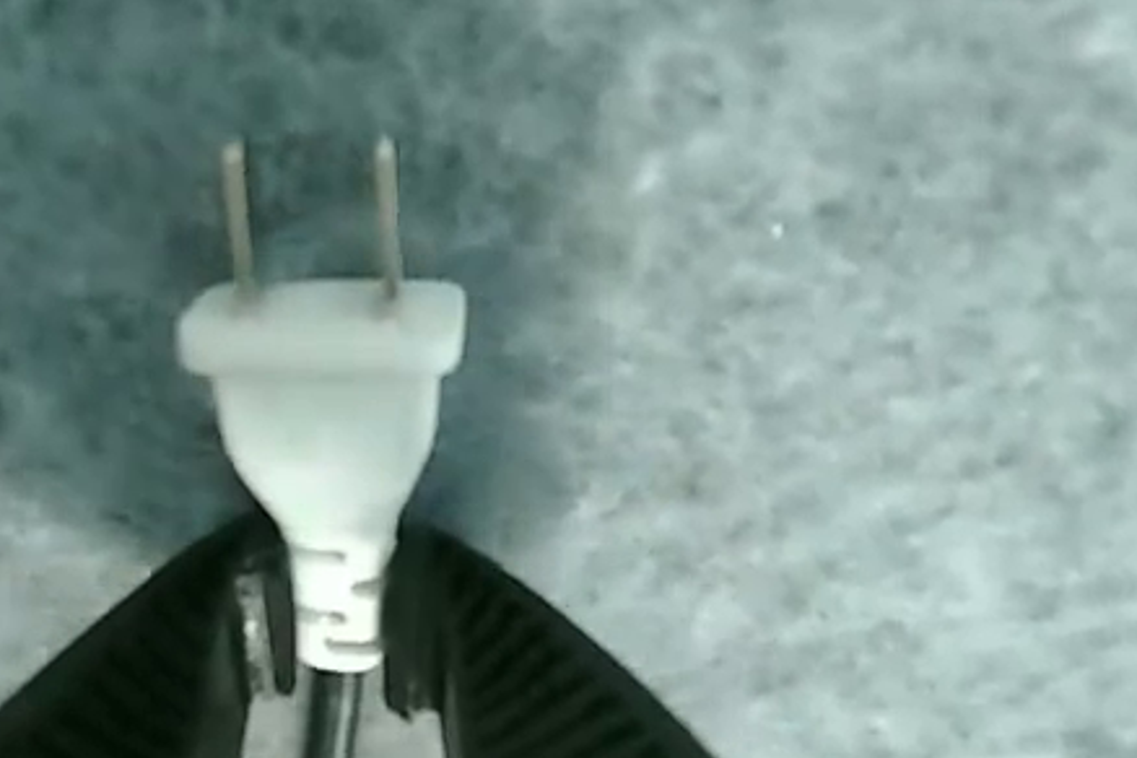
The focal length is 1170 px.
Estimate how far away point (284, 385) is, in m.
0.10
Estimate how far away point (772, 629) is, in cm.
11.9
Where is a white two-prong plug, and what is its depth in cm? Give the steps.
Pixel: (323, 369)
Edge pixels: (183, 361), (434, 427)
Size in pixels = sqrt((434 - 183)^2 + (427 - 361)^2) = 260 px
Physical size: about 2.3 cm
Depth = focal length * physical size / size in pixels = 1170 * 2.3 / 260 = 10.3 cm
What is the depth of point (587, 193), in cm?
10.2
